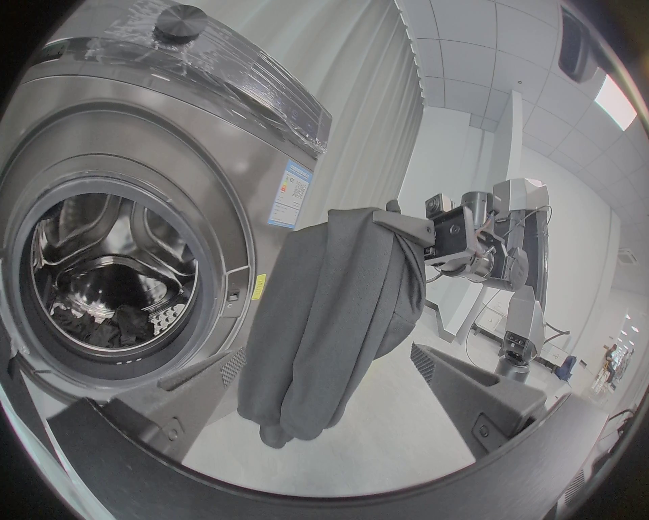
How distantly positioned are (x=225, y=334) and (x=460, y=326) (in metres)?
1.903

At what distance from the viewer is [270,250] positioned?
30.4 centimetres

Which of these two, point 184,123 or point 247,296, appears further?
point 247,296

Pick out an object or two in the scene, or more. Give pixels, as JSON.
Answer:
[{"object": "garment", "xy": [330, 318]}]

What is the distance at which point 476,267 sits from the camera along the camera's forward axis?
18.2cm

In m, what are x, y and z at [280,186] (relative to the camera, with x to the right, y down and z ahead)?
(-0.068, -0.117, 0.263)

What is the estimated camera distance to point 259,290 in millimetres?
320

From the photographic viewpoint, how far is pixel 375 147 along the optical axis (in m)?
1.250

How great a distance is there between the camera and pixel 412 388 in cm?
74.1

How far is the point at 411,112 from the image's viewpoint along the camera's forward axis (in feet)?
5.163

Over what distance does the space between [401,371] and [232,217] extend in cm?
111.2

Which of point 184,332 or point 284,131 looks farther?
point 184,332

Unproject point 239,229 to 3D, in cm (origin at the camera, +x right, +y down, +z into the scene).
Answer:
(-12.5, -4.5, 24.4)

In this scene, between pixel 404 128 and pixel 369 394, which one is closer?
pixel 369 394

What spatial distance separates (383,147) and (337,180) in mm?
737

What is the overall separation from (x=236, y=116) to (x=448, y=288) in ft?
8.772

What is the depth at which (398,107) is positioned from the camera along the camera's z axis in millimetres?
1266

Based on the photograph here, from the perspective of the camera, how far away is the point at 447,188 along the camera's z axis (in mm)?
1983
